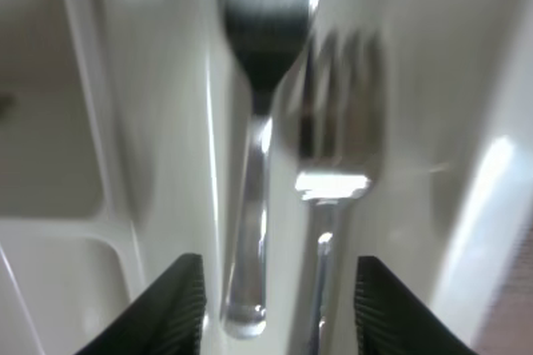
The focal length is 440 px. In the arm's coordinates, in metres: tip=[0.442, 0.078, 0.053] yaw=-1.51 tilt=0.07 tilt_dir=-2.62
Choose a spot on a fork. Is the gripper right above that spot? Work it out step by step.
Fork: pixel (341, 127)
Going straight down, the gripper lands at: (269, 141)
Offset right in the image ≈ 0.020 m
Offset up in the image ≈ 0.015 m
Image right, in the arm's axes = (cos(yaw), sin(yaw)) = (cos(-1.51), sin(-1.51)) = (0.061, -0.998)
Image up, in the arm's axes = (-sin(yaw), cos(yaw)) = (0.998, 0.061)
Move = offset right × image right + offset up × image up = 0.020 × (0.061, -0.998) + 0.015 × (0.998, 0.061) = (0.016, -0.019) m
Goal = tip + move = (0.442, 0.078) + (0.016, -0.019) = (0.458, 0.059) m
Length of the move = √(0.016² + (-0.019)²) = 0.025 m
Lined up (within 0.02 m)? 0.025 ≥ 0.02, so no
